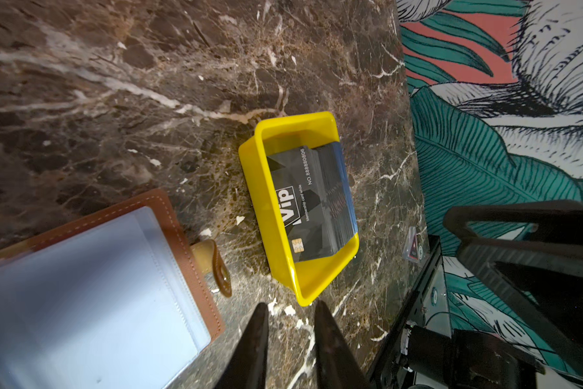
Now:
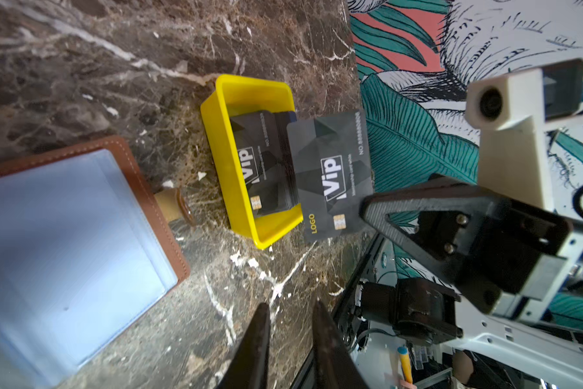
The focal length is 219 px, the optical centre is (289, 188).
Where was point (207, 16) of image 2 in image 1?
[252, 50]
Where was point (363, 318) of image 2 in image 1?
[410, 369]
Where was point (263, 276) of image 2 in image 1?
[299, 325]
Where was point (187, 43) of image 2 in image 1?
[231, 82]
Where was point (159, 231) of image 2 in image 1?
[194, 286]
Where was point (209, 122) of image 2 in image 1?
[247, 166]
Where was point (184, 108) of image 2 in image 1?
[225, 150]
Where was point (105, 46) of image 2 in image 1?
[152, 97]
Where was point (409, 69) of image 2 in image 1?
[470, 80]
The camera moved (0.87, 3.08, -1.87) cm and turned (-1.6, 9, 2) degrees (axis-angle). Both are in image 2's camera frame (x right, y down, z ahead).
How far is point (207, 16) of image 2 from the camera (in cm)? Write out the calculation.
Same point in image 1: (252, 50)
Lens distortion: small, but non-square pixels can throw off triangulation
Depth ~ 20.2 cm
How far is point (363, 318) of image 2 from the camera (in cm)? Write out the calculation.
Same point in image 1: (410, 369)
Lens distortion: small, but non-square pixels can throw off triangulation
Depth ~ 41.1 cm
